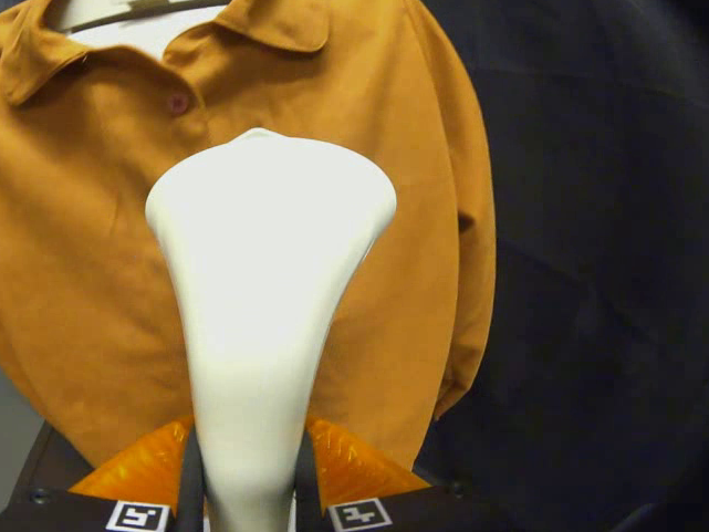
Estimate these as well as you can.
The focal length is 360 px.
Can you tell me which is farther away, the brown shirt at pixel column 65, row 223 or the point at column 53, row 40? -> The brown shirt at pixel column 65, row 223.
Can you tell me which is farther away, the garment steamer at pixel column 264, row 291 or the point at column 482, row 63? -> The point at column 482, row 63.
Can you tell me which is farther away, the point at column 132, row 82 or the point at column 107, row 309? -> The point at column 107, row 309.
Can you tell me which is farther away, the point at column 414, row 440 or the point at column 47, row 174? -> The point at column 414, row 440.
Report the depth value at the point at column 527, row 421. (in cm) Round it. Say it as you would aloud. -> Seventy centimetres.
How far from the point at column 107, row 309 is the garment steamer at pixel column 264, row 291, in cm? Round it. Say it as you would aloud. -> Seventeen centimetres.
